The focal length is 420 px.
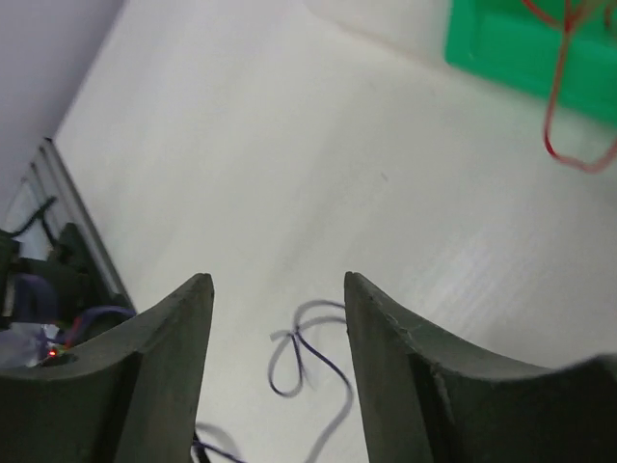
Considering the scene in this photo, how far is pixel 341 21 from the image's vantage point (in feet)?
1.006

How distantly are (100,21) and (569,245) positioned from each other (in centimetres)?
63.1

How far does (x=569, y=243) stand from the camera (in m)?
0.196

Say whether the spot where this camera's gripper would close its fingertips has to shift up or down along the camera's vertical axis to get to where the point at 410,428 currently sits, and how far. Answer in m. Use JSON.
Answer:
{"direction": "down", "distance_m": 0.020}

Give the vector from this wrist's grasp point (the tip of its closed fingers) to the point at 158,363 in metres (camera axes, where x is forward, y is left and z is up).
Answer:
(-0.062, 0.020, -0.011)

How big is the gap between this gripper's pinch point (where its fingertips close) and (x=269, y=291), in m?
0.143

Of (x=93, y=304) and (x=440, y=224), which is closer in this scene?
(x=440, y=224)

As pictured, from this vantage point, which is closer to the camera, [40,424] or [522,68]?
[40,424]

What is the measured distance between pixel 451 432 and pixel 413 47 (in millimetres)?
256

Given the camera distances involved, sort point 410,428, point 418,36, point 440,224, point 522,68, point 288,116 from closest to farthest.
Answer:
1. point 410,428
2. point 522,68
3. point 440,224
4. point 418,36
5. point 288,116

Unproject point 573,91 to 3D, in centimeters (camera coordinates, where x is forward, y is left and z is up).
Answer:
(17.6, -10.7, 5.7)

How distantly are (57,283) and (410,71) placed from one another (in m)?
0.360

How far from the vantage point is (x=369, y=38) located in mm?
289

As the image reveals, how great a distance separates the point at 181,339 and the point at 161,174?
0.324 m

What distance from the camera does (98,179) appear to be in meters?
0.474

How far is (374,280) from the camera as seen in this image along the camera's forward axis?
0.807 ft

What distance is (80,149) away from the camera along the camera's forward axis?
0.522m

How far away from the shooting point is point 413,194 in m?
0.244

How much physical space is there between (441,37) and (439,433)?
0.249 metres

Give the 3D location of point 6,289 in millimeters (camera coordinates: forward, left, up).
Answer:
(334, 257, -50)

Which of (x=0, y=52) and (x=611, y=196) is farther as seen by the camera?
(x=0, y=52)

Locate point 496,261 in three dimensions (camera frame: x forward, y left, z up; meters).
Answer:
(0.212, -0.092, -0.015)

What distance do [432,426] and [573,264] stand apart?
0.159 meters

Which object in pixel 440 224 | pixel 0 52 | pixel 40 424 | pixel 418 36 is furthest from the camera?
pixel 0 52

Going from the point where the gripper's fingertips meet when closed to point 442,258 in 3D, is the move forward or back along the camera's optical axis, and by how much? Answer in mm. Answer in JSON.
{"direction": "forward", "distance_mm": 78}

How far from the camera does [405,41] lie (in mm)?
271

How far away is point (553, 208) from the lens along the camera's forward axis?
203 mm
